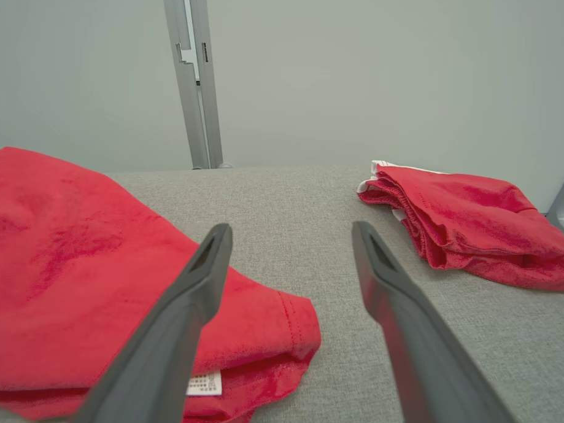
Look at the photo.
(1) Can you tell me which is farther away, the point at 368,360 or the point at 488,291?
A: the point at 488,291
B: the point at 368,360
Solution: A
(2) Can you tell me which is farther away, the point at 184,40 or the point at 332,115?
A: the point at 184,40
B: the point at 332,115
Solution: B
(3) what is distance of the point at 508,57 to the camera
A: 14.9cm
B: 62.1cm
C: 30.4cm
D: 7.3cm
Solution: B
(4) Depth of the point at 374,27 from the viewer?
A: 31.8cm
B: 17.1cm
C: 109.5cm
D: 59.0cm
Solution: D
